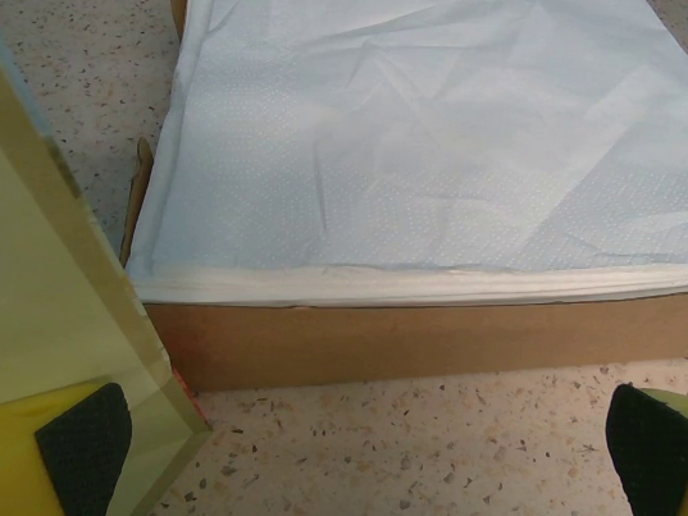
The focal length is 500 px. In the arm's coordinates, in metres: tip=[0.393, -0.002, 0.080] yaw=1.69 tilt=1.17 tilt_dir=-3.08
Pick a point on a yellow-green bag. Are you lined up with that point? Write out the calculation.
Yellow-green bag: at (14, 283)
Where the gripper would land if it went straight down: (340, 498)
Offset right in the picture ≈ -0.053 m
Offset up in the picture ≈ 0.004 m
Picture right, in the arm's axes = (cos(yaw), sin(yaw)) = (cos(1.69), sin(1.69)) = (-0.119, 0.993)
Picture up, in the arm's axes = (-sin(yaw), cos(yaw)) = (-0.993, -0.119)
Move = offset right * picture right + offset up * picture up = -0.053 * (-0.119, 0.993) + 0.004 * (-0.993, -0.119) = (0.002, -0.053) m
Goal = tip + move = (0.393, -0.002) + (0.002, -0.053) = (0.395, -0.055) m
Length of the move = sqrt(0.002^2 + (-0.053)^2) = 0.053 m
Lined up (within 0.02 m)? 0.053 >= 0.02, so no
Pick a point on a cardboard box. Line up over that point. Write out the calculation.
Cardboard box: at (464, 336)
Where the gripper would land if it went straight down: (340, 498)
Offset right in the picture ≈ 0.033 m
Offset up in the picture ≈ 0.037 m
Picture right, in the arm's axes = (cos(yaw), sin(yaw)) = (cos(1.69), sin(1.69)) = (-0.119, 0.993)
Picture up, in the arm's axes = (-sin(yaw), cos(yaw)) = (-0.993, -0.119)
Move = offset right * picture right + offset up * picture up = 0.033 * (-0.119, 0.993) + 0.037 * (-0.993, -0.119) = (-0.041, 0.028) m
Goal = tip + move = (0.393, -0.002) + (-0.041, 0.028) = (0.352, 0.026) m
Length of the move = sqrt((-0.041)^2 + 0.028^2) = 0.050 m
Lined up before the move (within 0.02 m)? 0.050 >= 0.02, so no
